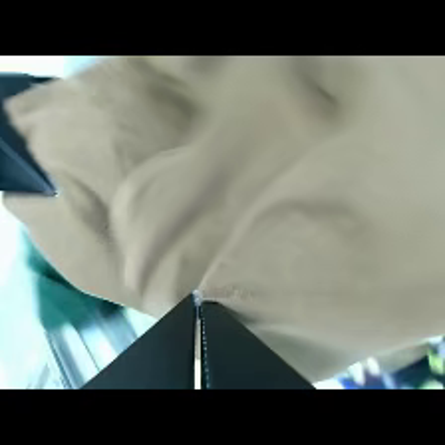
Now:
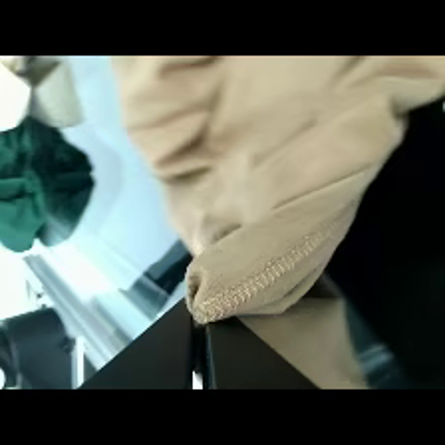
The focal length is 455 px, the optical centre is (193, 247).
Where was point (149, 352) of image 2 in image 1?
on the gripper
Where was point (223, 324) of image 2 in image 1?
on the gripper
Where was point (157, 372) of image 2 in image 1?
on the gripper
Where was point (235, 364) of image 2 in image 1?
on the gripper
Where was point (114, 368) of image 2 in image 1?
on the gripper
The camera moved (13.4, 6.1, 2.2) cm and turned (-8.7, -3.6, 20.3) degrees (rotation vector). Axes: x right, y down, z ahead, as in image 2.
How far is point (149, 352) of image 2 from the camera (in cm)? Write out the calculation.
Match in image 1: it moves with the camera, so can't triangulate
Depth: about 13.9 cm
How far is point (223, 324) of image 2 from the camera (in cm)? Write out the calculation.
Match in image 1: it moves with the camera, so can't triangulate
Depth: about 16.2 cm
